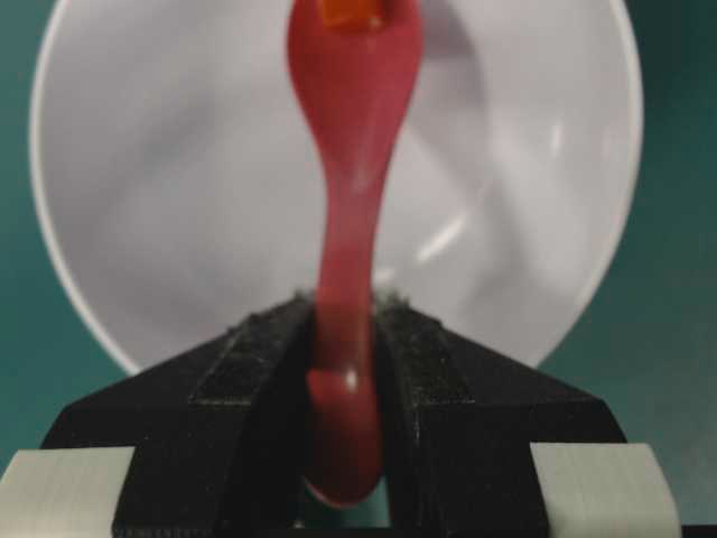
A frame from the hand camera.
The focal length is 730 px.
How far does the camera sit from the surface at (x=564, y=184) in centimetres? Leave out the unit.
18.8
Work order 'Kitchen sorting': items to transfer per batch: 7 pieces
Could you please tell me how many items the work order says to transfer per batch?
7 pieces
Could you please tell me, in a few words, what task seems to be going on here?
Moving an orange item with a spoon
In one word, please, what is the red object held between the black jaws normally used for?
Eating
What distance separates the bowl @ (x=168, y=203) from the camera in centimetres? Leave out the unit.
22.7
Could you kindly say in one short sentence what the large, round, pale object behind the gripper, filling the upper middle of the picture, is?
It is a white bowl.
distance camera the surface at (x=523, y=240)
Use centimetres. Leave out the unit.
20.4
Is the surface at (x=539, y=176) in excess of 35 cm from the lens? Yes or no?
no
